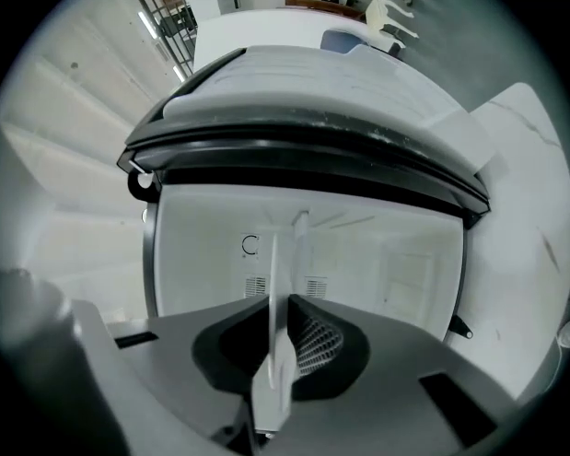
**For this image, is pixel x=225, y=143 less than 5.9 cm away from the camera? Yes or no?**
No

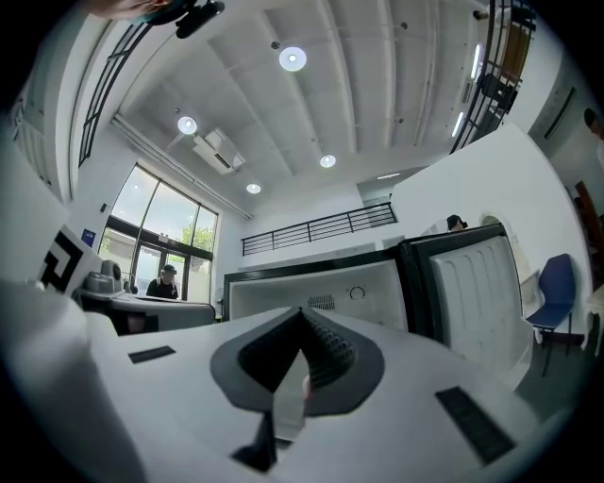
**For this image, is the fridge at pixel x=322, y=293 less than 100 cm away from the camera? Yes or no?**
Yes

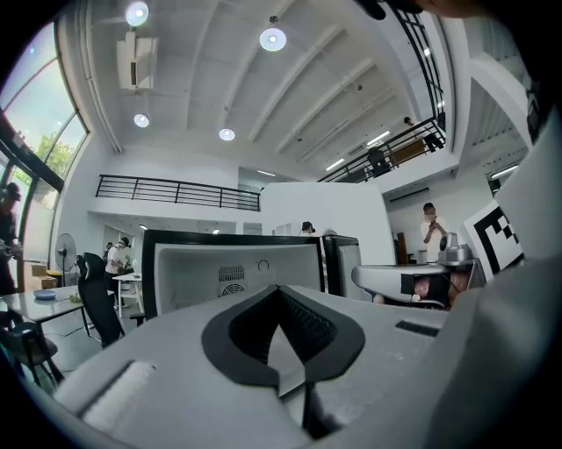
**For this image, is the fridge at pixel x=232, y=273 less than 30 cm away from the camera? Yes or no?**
No

